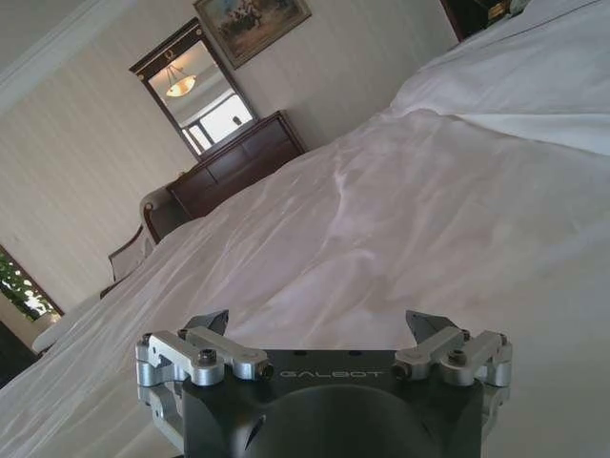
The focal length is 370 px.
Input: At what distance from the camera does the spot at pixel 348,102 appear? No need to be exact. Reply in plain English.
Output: Around 3.3 metres.
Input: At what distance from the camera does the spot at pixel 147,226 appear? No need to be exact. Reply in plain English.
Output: Around 3.0 metres.
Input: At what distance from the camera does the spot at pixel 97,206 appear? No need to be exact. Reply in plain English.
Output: Around 3.7 metres.
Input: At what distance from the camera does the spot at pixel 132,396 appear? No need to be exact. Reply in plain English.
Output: Around 0.4 metres.
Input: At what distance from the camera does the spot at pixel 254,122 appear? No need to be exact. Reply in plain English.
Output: Around 3.4 metres.
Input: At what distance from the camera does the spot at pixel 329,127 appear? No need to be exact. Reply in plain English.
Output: Around 3.4 metres.
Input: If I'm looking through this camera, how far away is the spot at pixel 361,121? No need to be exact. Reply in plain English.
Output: The depth is 3.3 metres.
